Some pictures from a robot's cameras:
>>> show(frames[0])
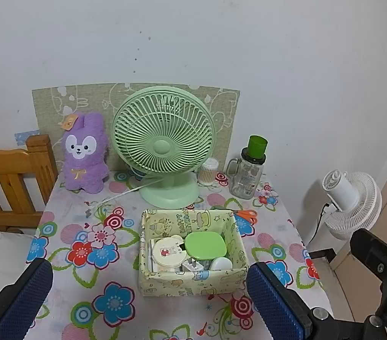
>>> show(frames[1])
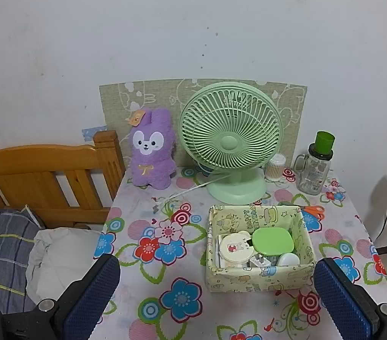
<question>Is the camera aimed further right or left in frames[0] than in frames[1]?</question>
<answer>Right</answer>
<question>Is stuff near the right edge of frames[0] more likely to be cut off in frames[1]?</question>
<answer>Yes</answer>
